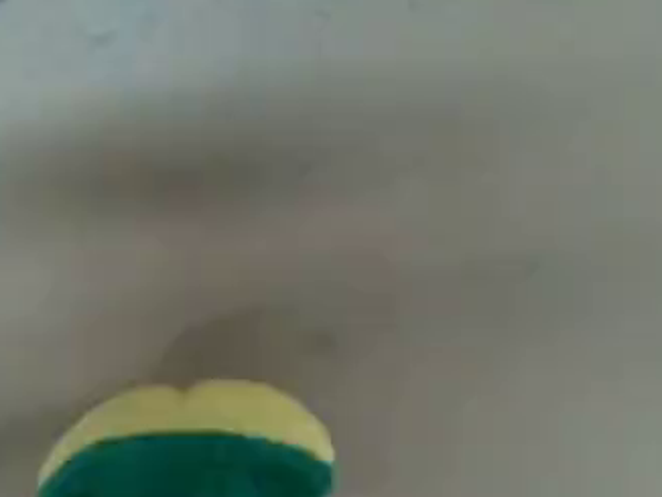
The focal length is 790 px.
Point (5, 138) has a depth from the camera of 8.3 inches.
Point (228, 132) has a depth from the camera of 8.9 inches.
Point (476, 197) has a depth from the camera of 9.8 inches.
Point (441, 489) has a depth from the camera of 10.6 inches.
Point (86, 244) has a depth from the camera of 8.8 inches.
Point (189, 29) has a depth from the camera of 8.6 inches.
